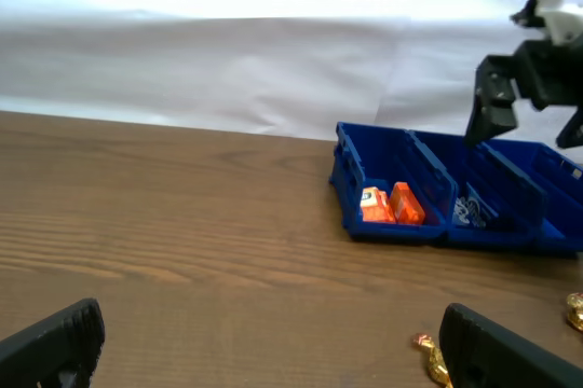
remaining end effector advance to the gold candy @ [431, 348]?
~13.2 cm.
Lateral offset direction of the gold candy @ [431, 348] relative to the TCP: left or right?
Right.
